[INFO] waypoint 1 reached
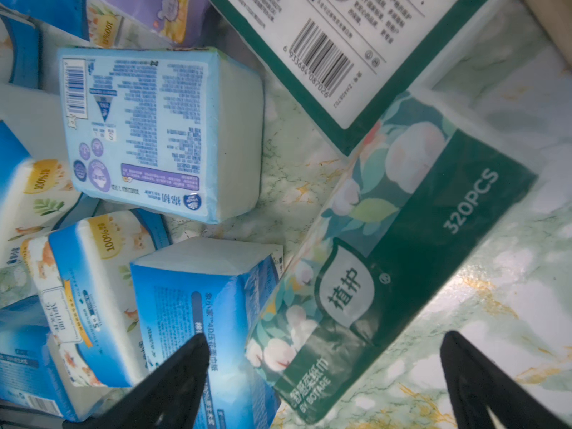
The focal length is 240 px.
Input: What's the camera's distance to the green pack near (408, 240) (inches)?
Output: Somewhere near 3.2 inches.
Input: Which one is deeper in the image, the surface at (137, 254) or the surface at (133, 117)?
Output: Probably the surface at (137, 254).
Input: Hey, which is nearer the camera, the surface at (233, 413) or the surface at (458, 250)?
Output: The surface at (458, 250), I think.
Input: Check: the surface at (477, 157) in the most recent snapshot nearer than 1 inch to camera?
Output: no
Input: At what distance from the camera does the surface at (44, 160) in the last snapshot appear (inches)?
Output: 8.6 inches.
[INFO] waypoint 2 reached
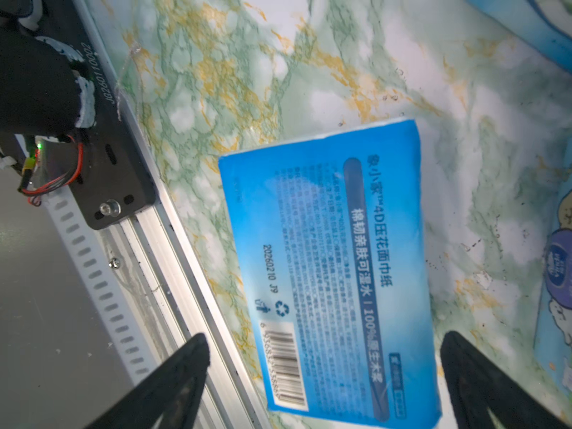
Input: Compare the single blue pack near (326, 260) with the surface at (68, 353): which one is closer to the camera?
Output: The single blue pack near (326, 260) is closer.
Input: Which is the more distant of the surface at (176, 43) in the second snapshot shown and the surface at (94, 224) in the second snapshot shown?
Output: The surface at (94, 224) in the second snapshot shown is further.
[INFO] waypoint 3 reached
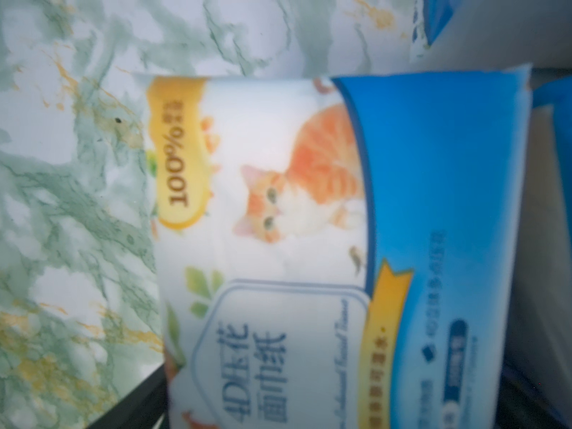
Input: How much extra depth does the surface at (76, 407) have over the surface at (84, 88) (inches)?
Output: Looks like 1.6 inches.
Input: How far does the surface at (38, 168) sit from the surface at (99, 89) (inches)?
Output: It's about 2.3 inches.
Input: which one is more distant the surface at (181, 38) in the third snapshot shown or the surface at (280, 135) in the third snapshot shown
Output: The surface at (181, 38) in the third snapshot shown is the more distant one.
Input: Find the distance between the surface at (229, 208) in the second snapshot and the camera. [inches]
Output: Approximately 5.0 inches.
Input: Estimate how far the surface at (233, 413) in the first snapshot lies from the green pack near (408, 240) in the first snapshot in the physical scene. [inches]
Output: They're about 6.5 inches apart.
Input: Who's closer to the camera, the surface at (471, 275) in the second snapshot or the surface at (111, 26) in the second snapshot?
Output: That's the surface at (471, 275) in the second snapshot.
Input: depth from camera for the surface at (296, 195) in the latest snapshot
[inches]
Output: That's 2.0 inches.
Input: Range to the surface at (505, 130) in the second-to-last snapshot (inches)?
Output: The surface at (505, 130) in the second-to-last snapshot sits about 4.9 inches away.
